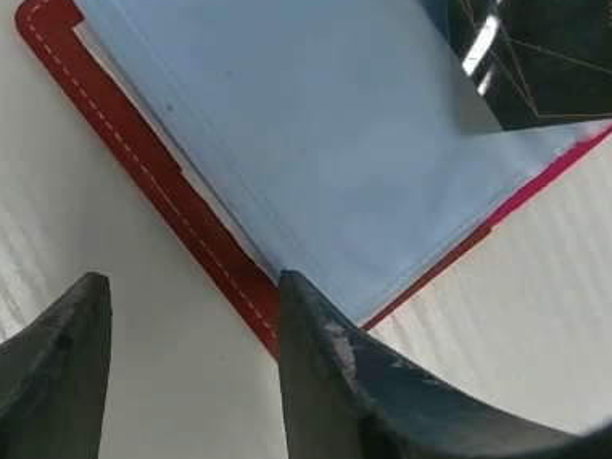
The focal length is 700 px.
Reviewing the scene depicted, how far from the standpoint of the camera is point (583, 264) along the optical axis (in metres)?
0.18

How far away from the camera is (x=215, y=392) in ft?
0.52

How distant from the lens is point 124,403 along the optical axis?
0.15 m

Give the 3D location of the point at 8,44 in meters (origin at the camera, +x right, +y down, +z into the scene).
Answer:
(-0.064, -0.040, 0.141)

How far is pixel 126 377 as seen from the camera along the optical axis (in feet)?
0.51

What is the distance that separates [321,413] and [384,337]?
0.08m

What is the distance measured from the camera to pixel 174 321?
0.511 feet

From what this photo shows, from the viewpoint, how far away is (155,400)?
156 millimetres

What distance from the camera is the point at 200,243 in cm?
15.4

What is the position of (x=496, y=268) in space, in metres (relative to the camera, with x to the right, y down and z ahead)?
(0.044, 0.009, 0.173)

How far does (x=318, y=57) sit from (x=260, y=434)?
0.283 ft

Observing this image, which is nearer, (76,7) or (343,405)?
(343,405)

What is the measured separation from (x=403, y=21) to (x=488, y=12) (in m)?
0.02

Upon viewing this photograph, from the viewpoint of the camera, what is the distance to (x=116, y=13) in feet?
0.46

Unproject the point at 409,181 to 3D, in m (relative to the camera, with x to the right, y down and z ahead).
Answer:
(0.022, -0.011, 0.157)

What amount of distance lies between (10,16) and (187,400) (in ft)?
0.31

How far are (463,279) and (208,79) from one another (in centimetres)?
7.6

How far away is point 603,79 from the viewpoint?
0.496 feet

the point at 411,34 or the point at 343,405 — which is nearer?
the point at 343,405

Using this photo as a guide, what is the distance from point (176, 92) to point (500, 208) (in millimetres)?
80
